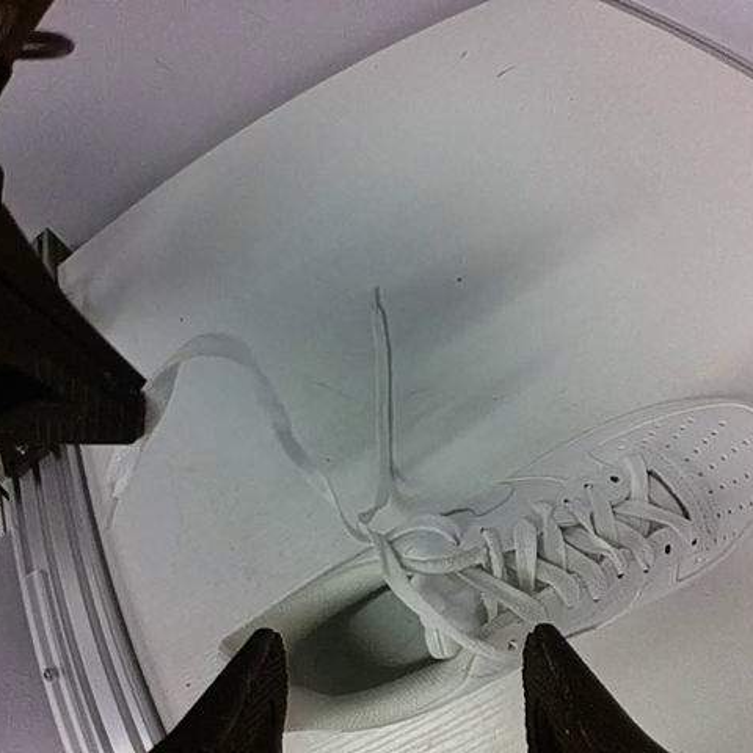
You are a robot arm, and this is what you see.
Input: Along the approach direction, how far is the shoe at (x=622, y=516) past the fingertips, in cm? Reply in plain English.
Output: The axial distance from the jaws to the shoe at (x=622, y=516) is 9.7 centimeters.
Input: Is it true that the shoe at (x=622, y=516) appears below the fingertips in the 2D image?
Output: No.
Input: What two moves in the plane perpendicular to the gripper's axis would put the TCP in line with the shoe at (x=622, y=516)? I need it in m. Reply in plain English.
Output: The sideways and vertical offset from the gripper's axis to the shoe at (x=622, y=516) is 0.086 meters right and 0.055 meters down.
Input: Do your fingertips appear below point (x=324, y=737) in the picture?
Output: No.
